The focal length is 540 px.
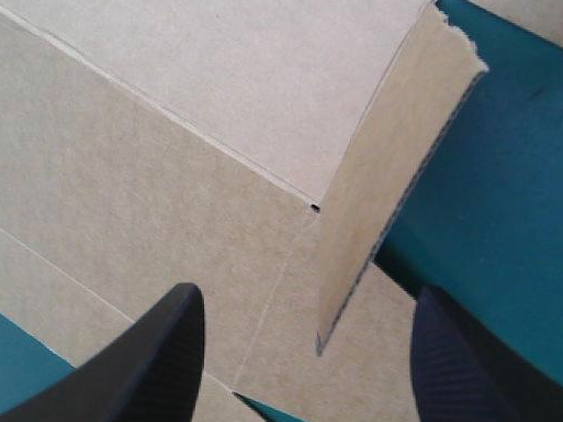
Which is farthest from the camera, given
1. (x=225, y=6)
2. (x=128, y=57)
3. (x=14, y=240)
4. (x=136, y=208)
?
(x=14, y=240)

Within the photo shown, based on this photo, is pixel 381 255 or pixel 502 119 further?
pixel 381 255

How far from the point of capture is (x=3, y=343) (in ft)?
1.57

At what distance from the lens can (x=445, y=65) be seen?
0.14m

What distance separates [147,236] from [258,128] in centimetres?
11.1

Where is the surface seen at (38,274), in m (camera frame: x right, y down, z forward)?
(-0.169, 0.044, 0.392)

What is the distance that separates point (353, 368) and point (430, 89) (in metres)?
0.19

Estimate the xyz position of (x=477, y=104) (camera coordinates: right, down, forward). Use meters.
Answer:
(0.072, -0.039, 0.194)

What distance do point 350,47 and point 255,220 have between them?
102mm

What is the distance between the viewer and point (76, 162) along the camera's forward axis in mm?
314

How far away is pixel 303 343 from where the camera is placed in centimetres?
29.7

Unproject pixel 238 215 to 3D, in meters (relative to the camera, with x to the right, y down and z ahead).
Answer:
(-0.022, 0.002, 0.275)

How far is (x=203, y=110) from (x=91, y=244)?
13.9 cm

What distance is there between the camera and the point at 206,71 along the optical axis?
243 millimetres

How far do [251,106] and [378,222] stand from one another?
119 mm

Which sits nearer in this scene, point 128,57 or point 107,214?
point 128,57

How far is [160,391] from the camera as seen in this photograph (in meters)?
0.09

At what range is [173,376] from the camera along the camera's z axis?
0.10 meters

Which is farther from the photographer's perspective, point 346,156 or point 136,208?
point 136,208

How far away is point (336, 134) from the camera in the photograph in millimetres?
226

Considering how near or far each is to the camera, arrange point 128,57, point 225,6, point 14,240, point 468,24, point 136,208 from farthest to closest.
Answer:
point 14,240 → point 136,208 → point 128,57 → point 225,6 → point 468,24

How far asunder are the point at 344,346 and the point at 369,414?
0.05 meters

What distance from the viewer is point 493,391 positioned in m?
0.08
